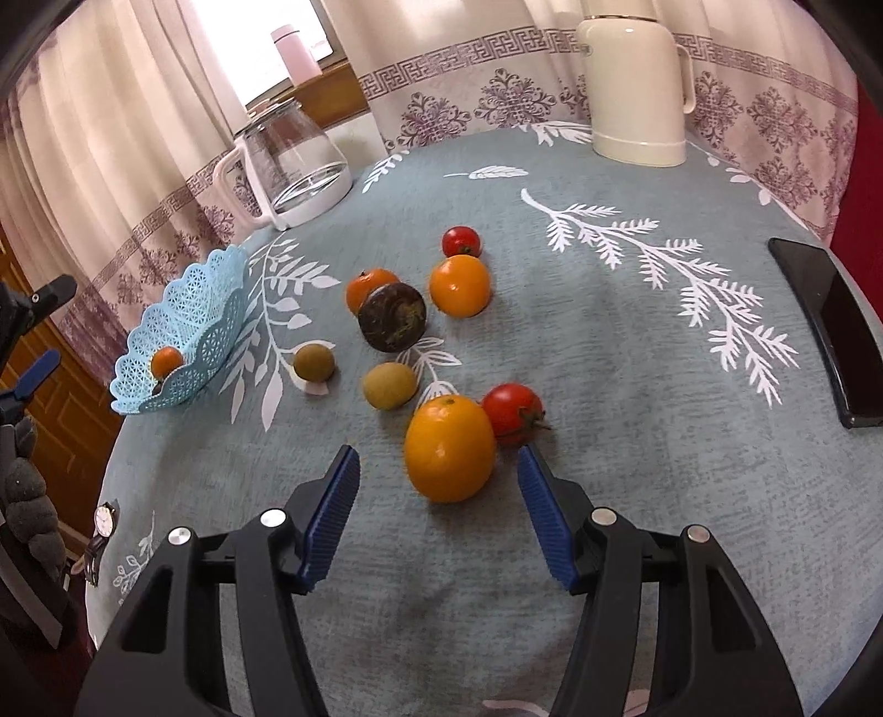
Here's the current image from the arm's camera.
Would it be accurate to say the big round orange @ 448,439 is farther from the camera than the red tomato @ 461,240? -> no
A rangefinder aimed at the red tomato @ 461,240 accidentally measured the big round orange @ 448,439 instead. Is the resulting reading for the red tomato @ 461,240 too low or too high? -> too low
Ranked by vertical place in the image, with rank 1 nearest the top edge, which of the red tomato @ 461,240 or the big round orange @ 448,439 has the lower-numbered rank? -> the red tomato
